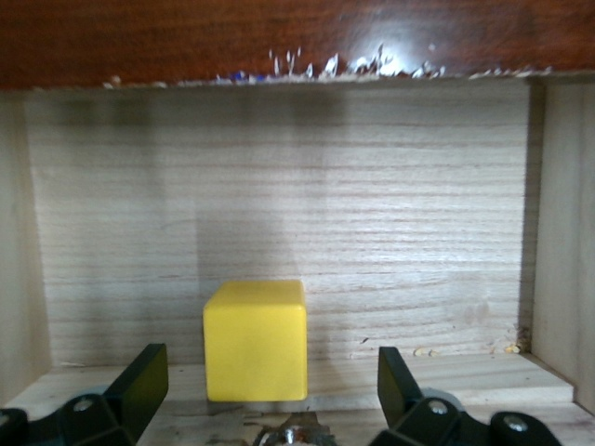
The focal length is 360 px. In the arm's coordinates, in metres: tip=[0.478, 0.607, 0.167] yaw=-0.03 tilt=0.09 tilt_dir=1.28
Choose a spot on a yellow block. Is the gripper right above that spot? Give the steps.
Yellow block: pixel (256, 341)
Going straight down, the gripper lands at: (276, 346)
Error right in the image ≈ -0.010 m
Error up in the image ≈ 0.003 m
Image right, in the arm's axes = (cos(yaw), sin(yaw)) = (cos(-0.03), sin(-0.03)) = (1.000, -0.030)
Image up, in the arm's axes = (-sin(yaw), cos(yaw)) = (0.030, 1.000)
Move = error right × image right + error up × image up = -0.010 × (1.000, -0.030) + 0.003 × (0.030, 1.000) = (-0.010, 0.003) m
Goal = tip + move = (0.478, 0.607) + (-0.010, 0.003) = (0.468, 0.610) m
Distance to move = √((-0.010)² + 0.003²) = 0.010 m
Lined up (within 0.02 m)? 0.010 < 0.02, so yes
